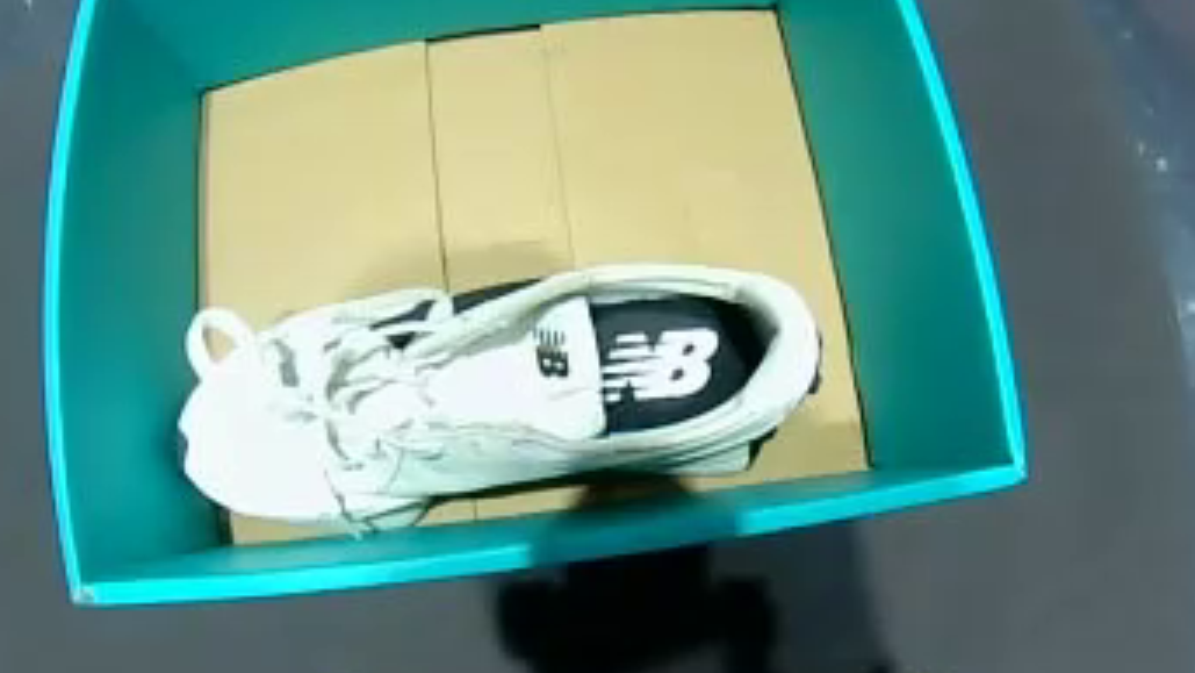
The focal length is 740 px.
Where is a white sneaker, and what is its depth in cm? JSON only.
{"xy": [371, 409], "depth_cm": 27.7}
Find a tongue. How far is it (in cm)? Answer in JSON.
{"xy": [534, 381], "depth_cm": 27.1}
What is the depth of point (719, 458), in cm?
34.2
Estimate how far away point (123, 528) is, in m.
0.252
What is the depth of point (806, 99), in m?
0.383
